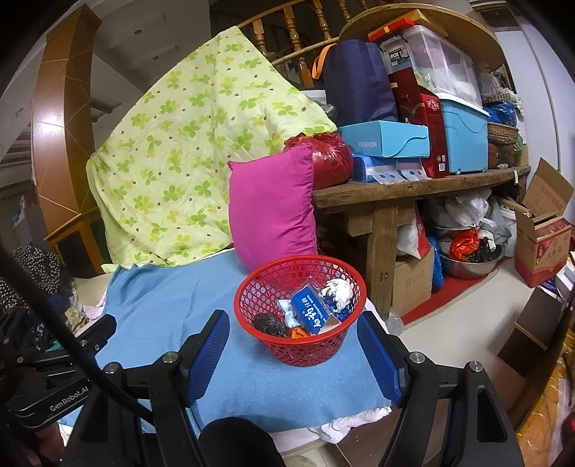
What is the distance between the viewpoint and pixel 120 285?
0.757 m

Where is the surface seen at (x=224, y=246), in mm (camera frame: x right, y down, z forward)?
(-346, -33, 1106)

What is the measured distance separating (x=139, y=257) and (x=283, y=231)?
40.96 inches

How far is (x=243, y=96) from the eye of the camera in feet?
2.636

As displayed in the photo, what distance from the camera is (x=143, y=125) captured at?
93.7 cm

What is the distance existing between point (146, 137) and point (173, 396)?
4.676 feet

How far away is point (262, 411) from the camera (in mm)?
329

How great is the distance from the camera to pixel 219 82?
2.774ft

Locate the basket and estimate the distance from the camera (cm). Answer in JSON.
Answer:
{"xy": [306, 350], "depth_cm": 33.5}

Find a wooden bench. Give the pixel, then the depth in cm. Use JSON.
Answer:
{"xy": [413, 187], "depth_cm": 58.9}

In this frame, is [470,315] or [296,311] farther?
[470,315]

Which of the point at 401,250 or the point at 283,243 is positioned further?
the point at 401,250

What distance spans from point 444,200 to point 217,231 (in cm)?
125.0

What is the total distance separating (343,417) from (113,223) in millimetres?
1474

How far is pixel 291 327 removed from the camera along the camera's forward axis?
376 millimetres

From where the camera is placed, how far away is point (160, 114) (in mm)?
944

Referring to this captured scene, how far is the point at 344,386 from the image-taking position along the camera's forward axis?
14.06 inches

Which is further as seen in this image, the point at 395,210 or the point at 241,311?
the point at 395,210

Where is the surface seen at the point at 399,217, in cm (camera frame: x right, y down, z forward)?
(35.5, -11.7, 65.9)
